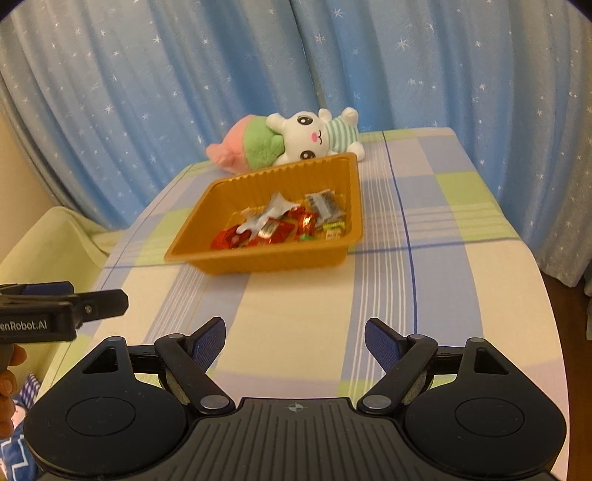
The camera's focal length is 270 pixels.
Which one is more distant from the lens: the point at (338, 441) or the point at (278, 80)?
[A] the point at (278, 80) [B] the point at (338, 441)
Answer:
[A] the point at (278, 80)
From where the camera stands, is the point at (130, 158) or the point at (174, 33) closer?
[A] the point at (130, 158) [B] the point at (174, 33)
Answer:
[B] the point at (174, 33)
From where this photo was taken, how far away is the point at (403, 112)?
[A] 284 millimeters [B] 2773 millimeters [C] 607 millimeters [D] 1297 millimeters
Answer:
[C] 607 millimeters
dist the point at (278, 80) to the point at (174, 33)?
[A] 200 millimeters [B] 108 millimeters [C] 370 millimeters
Answer:
[C] 370 millimeters
